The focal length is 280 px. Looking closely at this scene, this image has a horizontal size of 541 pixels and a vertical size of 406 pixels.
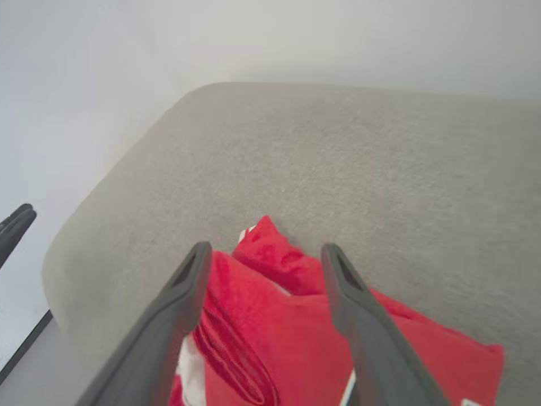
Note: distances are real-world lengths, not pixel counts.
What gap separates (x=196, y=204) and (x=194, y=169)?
0.07 metres

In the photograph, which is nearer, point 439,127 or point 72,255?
point 439,127

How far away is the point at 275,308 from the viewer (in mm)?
177

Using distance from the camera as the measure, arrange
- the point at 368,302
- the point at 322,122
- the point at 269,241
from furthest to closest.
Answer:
the point at 322,122, the point at 269,241, the point at 368,302

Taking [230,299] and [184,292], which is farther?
[230,299]

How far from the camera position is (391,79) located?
466mm

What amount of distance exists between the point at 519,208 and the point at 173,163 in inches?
16.72

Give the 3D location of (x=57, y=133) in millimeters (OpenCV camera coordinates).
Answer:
(-538, -176, 673)

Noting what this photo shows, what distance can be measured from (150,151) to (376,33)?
42.8 cm

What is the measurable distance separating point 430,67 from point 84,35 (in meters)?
0.75

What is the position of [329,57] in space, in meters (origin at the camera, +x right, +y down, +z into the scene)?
(0.106, -0.262, 0.503)

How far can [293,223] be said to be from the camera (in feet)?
0.90

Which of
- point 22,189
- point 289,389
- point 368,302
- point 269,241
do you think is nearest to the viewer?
point 368,302

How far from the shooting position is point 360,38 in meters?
0.44

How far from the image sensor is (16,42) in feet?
1.83

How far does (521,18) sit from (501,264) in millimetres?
317

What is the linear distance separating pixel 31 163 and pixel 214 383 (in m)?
0.76

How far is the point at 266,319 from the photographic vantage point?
0.18 m

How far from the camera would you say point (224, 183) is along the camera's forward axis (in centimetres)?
36.0

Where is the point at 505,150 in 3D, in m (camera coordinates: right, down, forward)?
(0.205, -0.045, 0.243)

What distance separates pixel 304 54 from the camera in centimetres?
52.6

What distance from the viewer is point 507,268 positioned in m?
0.19

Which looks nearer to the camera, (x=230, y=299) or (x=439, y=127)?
(x=230, y=299)
